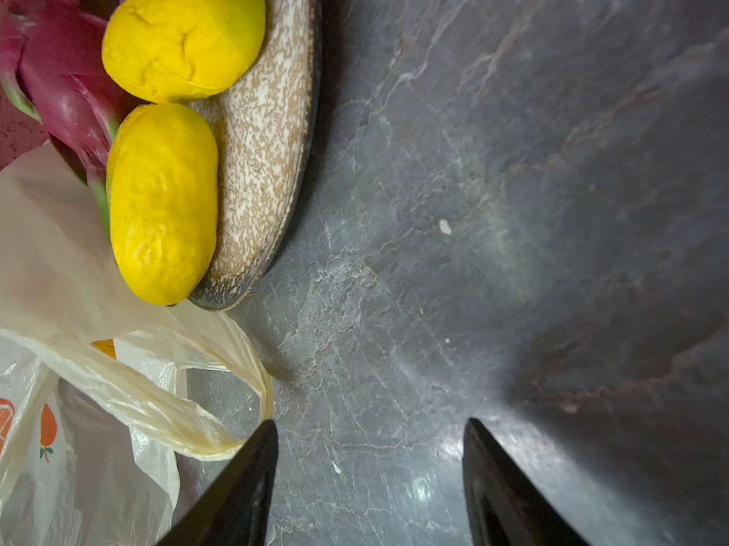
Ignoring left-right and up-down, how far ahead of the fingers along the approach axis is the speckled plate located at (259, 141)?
11.3 cm
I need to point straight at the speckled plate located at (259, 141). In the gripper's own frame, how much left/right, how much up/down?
left by 5.8 cm / up by 7.1 cm
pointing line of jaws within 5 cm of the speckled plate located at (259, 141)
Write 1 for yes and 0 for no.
0
